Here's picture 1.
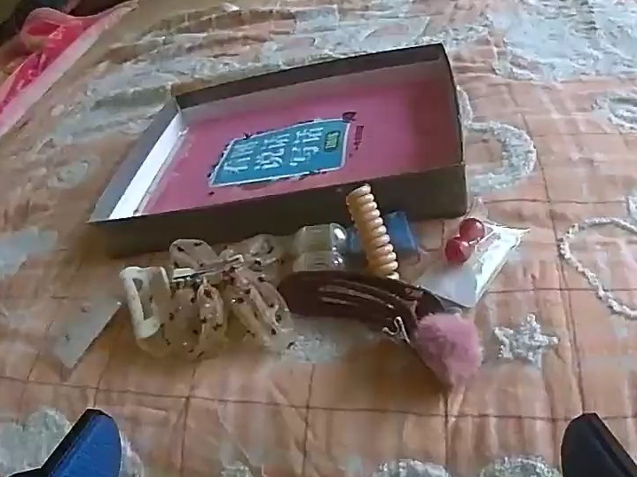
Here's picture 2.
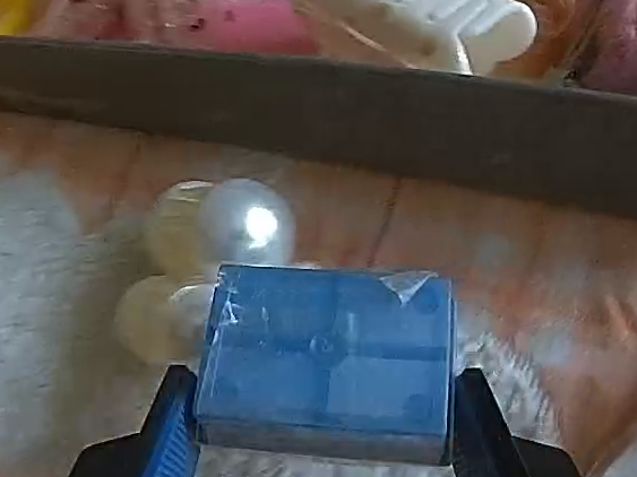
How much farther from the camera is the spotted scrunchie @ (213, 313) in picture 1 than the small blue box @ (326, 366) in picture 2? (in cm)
22.2
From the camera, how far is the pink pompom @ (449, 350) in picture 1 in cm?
27.6
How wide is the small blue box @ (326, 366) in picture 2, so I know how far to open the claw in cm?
4.1
